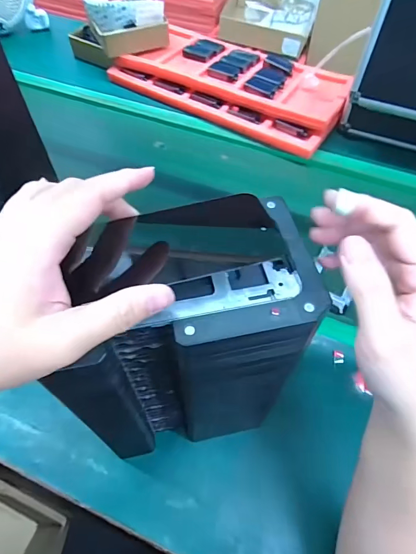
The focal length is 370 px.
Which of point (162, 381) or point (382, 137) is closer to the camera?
point (162, 381)

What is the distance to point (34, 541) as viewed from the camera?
65.4 cm

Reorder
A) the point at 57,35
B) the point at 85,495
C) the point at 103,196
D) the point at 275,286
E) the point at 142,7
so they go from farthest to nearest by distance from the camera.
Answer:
the point at 57,35
the point at 142,7
the point at 85,495
the point at 275,286
the point at 103,196

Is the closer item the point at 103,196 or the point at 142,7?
the point at 103,196

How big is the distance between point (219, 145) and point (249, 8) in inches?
56.57

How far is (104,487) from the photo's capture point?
42.4 cm

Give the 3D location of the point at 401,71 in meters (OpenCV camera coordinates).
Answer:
(0.347, -0.370, 0.657)

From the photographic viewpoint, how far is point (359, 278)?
20.7 cm

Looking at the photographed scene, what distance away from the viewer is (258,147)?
0.785m

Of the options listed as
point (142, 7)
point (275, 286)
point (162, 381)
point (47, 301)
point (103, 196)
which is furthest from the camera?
point (142, 7)

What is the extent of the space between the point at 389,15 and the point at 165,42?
1.760 feet

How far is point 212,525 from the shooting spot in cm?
41.6

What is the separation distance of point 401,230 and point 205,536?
38.9 centimetres

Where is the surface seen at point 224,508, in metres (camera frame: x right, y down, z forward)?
(0.020, 0.270, 0.426)

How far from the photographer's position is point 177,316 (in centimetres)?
23.2

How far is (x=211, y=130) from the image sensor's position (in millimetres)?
819

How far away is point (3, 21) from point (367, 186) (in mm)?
1110

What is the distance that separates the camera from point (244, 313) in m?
0.231

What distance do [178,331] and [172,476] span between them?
11.95 inches

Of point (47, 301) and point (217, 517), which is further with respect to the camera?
point (217, 517)

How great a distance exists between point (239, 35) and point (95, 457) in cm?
174.8

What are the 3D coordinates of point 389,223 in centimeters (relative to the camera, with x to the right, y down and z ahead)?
(10.9, -3.2, 22.0)

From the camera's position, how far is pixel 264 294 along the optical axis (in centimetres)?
24.3
